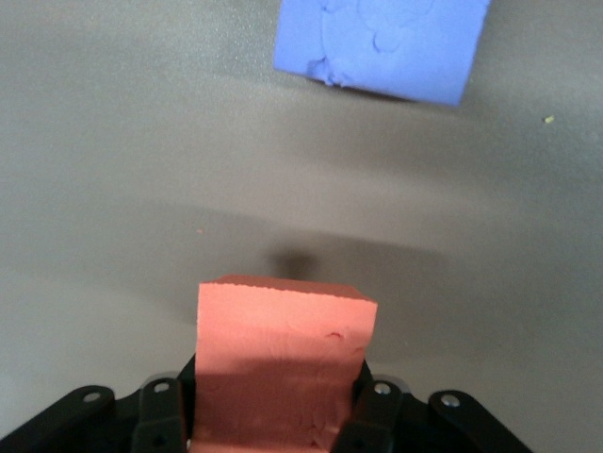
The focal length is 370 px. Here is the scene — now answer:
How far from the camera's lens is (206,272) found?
220 mm

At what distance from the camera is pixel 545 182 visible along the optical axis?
17.3 cm

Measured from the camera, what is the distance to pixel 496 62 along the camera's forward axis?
0.159m

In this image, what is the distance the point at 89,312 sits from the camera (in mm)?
245

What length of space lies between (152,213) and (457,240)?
170 millimetres

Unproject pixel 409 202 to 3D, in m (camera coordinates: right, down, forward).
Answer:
(0.054, -0.014, 0.187)

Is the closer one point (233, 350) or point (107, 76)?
point (233, 350)

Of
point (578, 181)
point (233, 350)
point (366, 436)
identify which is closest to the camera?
point (366, 436)

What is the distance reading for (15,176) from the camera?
0.216 m

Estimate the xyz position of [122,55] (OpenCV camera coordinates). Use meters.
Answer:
(-0.091, -0.088, 0.182)

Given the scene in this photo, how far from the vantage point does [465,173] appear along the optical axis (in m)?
0.177

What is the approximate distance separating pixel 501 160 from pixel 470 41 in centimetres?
8.0

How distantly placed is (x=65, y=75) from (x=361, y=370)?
20.5 centimetres

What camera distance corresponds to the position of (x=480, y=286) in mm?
197

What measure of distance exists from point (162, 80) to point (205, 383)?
14.7 centimetres

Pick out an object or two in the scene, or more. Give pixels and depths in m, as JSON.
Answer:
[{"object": "orange block", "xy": [283, 354], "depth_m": 0.117}]

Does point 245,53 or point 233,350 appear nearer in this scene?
point 233,350

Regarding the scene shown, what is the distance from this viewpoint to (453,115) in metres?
0.169
